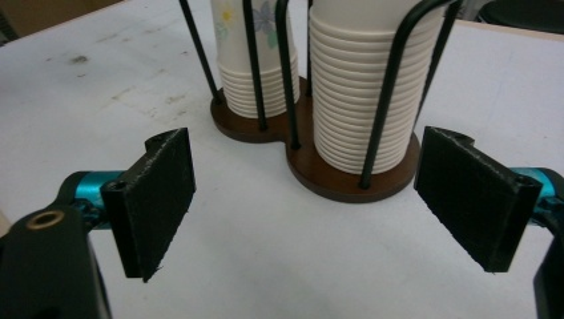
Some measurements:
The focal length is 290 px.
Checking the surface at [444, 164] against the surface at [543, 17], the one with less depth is the surface at [444, 164].
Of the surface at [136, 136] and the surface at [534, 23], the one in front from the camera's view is the surface at [136, 136].
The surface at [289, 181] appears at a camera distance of 0.23 m.
